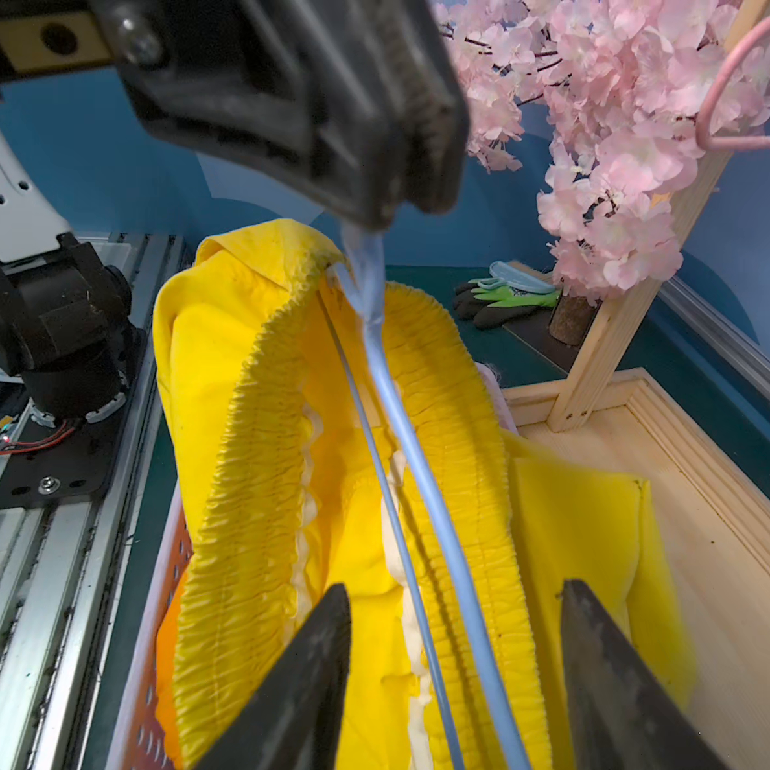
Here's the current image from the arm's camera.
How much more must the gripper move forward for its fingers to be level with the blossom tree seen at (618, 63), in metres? 0.399 m
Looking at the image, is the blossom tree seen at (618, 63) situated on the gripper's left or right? right
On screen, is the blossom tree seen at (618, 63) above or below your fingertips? above
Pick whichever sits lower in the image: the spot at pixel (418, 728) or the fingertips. the spot at pixel (418, 728)
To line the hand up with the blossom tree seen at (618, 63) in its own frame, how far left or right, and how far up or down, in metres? 0.148 m right; 0.139 m up
